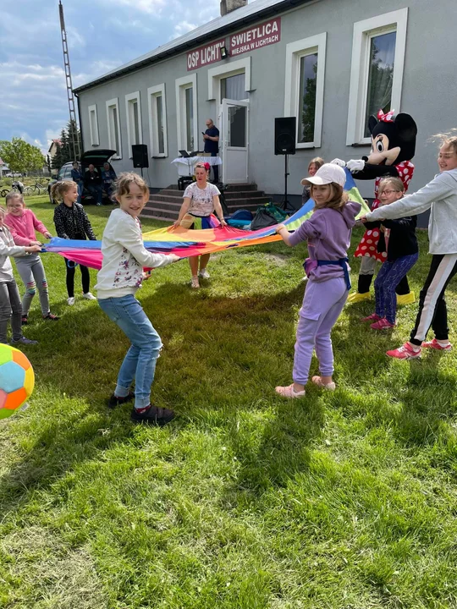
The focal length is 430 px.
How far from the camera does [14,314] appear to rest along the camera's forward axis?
13.5ft

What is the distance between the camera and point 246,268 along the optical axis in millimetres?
6434

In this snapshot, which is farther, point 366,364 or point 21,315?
point 21,315

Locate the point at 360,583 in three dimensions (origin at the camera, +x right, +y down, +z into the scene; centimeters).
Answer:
(54, 114, 175)

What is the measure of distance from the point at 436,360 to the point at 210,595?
2.59m

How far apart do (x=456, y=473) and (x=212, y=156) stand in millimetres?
11464

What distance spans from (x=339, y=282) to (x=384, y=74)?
818cm

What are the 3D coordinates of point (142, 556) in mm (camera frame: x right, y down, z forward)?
(-378, 1111, 1883)

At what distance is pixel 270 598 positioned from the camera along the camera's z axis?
1704 mm

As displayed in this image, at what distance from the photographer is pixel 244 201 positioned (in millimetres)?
11664

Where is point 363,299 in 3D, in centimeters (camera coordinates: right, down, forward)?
(157, -6, 497)

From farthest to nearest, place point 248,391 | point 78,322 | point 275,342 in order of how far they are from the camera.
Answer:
point 78,322 > point 275,342 > point 248,391

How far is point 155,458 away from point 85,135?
2317 centimetres

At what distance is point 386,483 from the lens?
2229 mm

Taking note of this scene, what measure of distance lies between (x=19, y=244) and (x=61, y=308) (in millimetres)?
1067

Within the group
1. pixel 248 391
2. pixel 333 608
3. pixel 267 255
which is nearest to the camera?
pixel 333 608

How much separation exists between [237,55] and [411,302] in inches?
412

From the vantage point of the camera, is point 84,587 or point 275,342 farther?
point 275,342

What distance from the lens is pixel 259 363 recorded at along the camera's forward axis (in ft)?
11.8

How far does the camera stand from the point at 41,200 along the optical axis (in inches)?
825

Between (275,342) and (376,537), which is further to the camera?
(275,342)

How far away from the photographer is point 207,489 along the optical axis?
7.43 feet

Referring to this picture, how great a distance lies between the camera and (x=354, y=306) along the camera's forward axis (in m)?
4.80
